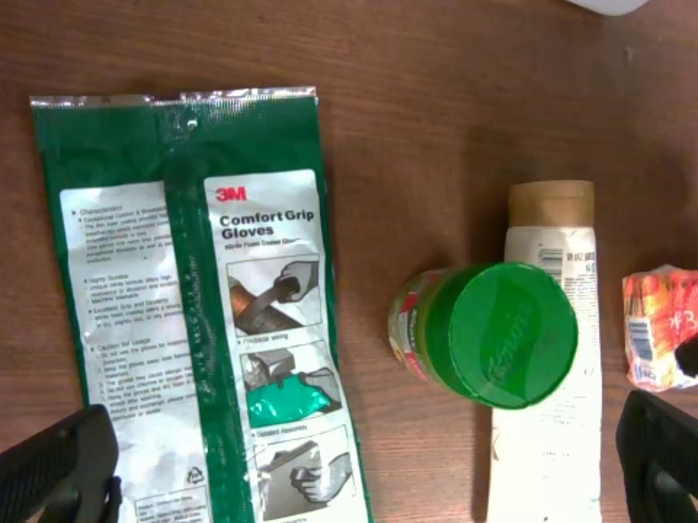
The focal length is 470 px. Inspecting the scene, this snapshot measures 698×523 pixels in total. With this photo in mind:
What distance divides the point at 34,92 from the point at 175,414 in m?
0.183

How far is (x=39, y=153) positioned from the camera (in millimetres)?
232

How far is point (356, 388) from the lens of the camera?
0.274 metres

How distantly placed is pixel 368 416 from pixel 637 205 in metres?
0.241

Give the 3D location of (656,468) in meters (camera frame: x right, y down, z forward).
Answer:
(0.052, 0.035, 0.079)

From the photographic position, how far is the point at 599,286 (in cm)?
31.9

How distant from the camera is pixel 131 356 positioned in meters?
0.236

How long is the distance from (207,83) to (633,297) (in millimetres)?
299

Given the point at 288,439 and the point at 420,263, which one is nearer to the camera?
the point at 288,439

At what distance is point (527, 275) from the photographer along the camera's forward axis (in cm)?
21.0

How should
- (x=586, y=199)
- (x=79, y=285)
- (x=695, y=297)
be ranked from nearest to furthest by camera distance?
1. (x=79, y=285)
2. (x=586, y=199)
3. (x=695, y=297)

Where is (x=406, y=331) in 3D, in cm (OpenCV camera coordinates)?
(3.0, 3.6, 24.3)

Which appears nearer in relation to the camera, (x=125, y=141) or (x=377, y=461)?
(x=125, y=141)

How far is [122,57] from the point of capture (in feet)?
0.847

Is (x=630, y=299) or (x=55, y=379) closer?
(x=55, y=379)

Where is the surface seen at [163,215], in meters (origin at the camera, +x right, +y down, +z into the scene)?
(-0.095, -0.023, 0.243)

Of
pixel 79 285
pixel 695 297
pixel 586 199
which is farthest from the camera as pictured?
pixel 695 297

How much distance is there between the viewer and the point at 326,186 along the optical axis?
27.1 centimetres

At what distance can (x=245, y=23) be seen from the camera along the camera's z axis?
276 mm

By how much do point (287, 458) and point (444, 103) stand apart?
231 mm

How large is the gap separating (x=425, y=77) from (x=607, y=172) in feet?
0.479

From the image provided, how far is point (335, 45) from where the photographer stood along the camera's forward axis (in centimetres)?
28.7

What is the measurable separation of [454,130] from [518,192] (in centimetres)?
5.7
